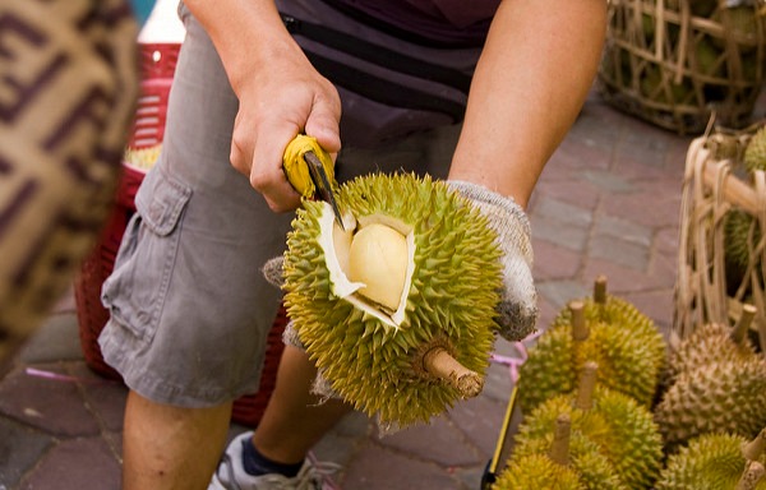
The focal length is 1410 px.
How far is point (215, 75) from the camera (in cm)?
153.6
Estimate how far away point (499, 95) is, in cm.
139.2
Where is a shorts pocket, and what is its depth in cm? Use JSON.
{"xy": [147, 257], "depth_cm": 158.9}
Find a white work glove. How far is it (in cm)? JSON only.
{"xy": [512, 258], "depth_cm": 130.0}
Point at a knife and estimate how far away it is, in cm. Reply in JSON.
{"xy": [322, 184], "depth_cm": 121.6}
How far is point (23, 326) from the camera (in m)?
0.658
